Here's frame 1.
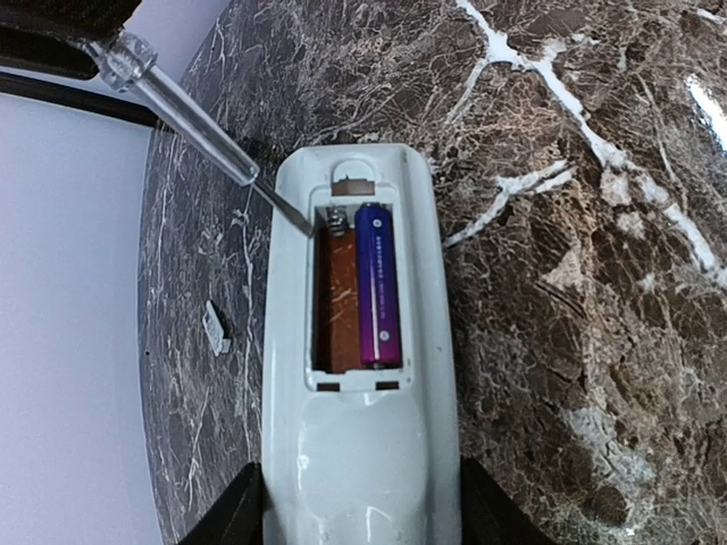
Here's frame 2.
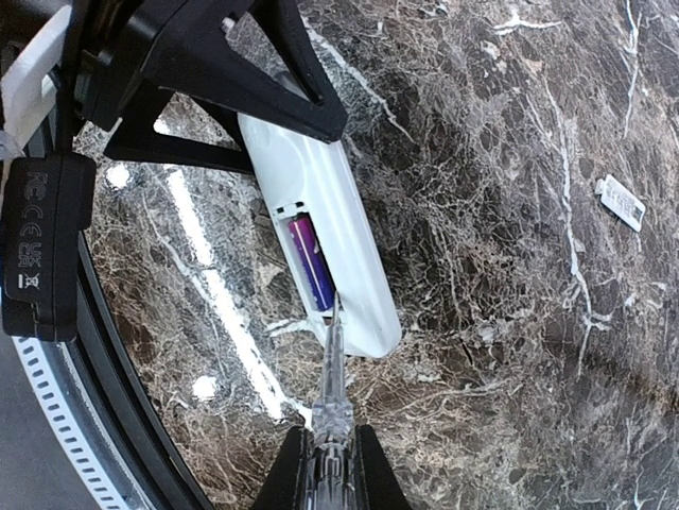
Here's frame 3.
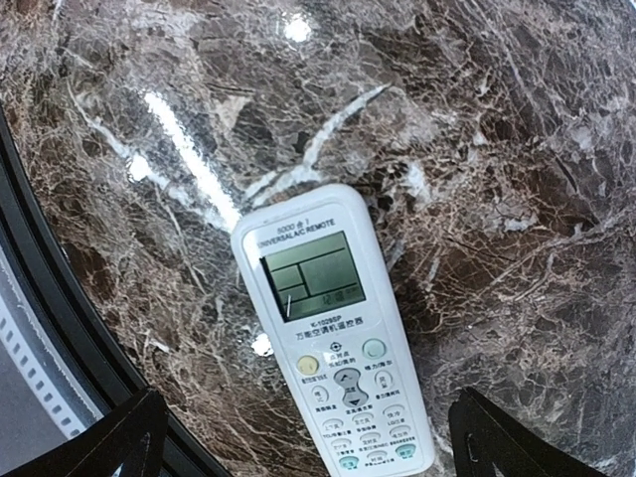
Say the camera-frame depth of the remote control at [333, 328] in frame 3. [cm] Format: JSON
{"value_cm": 11.6}
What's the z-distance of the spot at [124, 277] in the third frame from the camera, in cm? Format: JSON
{"value_cm": 15.3}
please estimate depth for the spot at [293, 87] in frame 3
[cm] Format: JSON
{"value_cm": 12.5}
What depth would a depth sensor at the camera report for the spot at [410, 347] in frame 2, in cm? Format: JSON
{"value_cm": 23.0}
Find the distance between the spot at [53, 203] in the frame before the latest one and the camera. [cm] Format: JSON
{"value_cm": 7.6}
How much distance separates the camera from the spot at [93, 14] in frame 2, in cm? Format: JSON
{"value_cm": 6.8}
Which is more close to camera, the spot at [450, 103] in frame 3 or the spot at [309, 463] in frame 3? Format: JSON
{"value": "spot at [450, 103] in frame 3"}
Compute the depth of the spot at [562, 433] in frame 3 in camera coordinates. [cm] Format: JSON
{"value_cm": 13.0}
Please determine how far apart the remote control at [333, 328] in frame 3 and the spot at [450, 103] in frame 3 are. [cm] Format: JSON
{"value_cm": 9.5}
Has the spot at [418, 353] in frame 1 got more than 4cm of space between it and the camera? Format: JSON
{"value": true}
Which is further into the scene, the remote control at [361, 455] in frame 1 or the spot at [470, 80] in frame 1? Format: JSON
{"value": "spot at [470, 80] in frame 1"}
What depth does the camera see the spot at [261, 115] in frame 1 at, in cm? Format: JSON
{"value_cm": 30.0}
